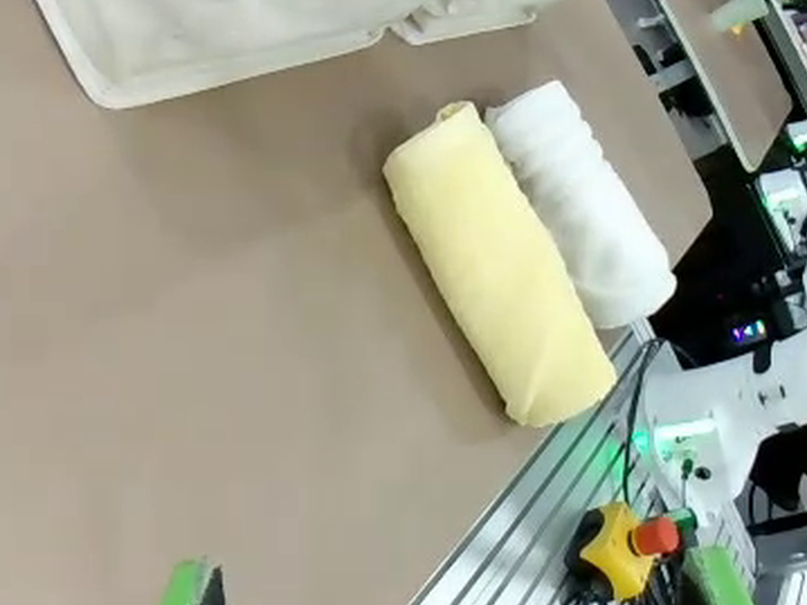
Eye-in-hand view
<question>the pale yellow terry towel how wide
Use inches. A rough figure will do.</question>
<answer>3 inches.</answer>
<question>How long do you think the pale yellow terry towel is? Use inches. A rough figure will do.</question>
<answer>8 inches.</answer>
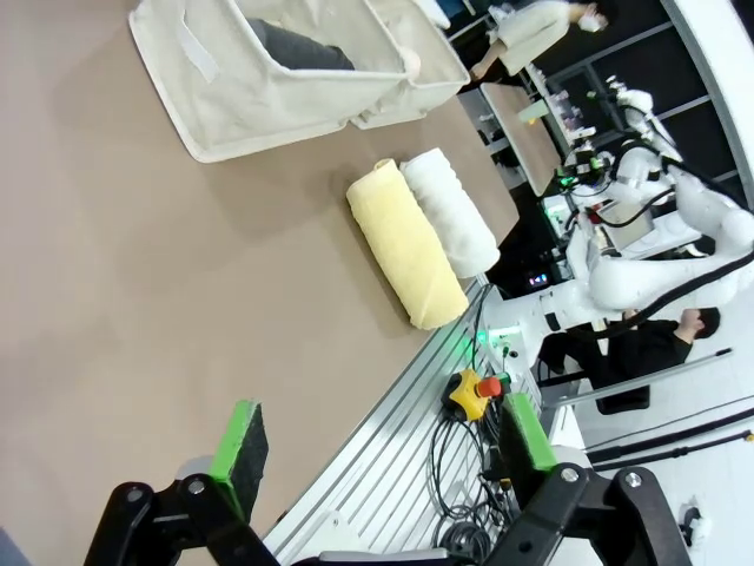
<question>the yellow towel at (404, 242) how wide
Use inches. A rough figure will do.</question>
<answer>3 inches.</answer>
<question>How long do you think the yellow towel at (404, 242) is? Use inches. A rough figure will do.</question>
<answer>8 inches.</answer>
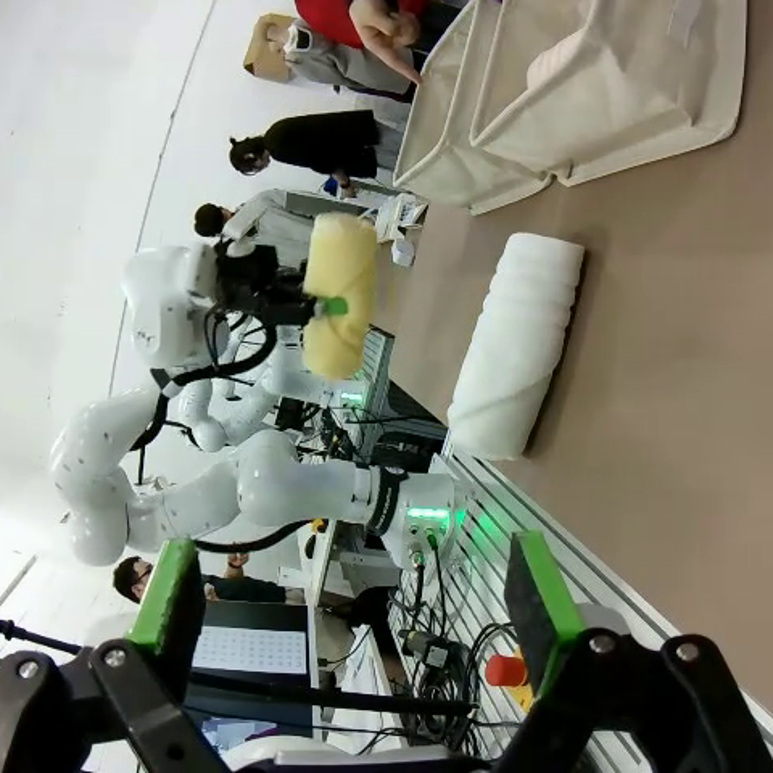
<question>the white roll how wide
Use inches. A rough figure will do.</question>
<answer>3 inches.</answer>
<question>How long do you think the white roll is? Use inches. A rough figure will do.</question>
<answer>8 inches.</answer>
